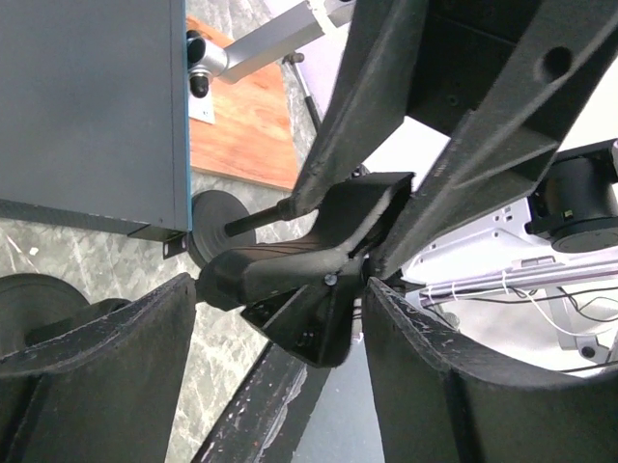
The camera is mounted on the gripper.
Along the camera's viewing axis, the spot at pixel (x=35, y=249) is 34.6 cm out.
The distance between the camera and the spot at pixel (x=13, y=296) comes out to 31.1 cm.
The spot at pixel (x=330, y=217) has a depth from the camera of 15.3 cm.
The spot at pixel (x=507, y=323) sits 117.0 cm from the camera.
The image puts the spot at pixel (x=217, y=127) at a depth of 54.4 cm.
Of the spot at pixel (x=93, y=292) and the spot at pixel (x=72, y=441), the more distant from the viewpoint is the spot at pixel (x=93, y=292).
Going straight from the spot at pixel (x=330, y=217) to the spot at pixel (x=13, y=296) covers 28.9 cm.
